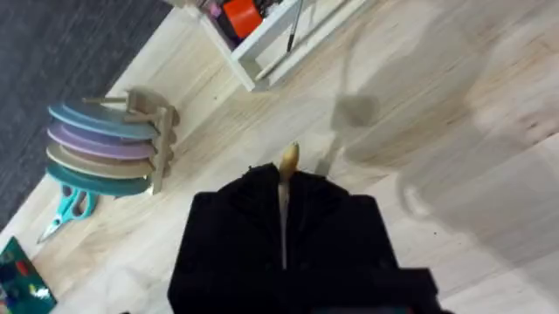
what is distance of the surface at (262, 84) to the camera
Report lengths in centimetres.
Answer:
I'd say 34.1 cm.
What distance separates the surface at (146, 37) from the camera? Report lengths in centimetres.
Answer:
153.4 cm, roughly.
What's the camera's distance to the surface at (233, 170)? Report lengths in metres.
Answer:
It's 0.403 m away.
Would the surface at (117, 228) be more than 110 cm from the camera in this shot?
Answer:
no
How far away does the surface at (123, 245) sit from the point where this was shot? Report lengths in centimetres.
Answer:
The surface at (123, 245) sits about 50.8 cm away.
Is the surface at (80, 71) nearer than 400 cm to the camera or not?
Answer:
yes
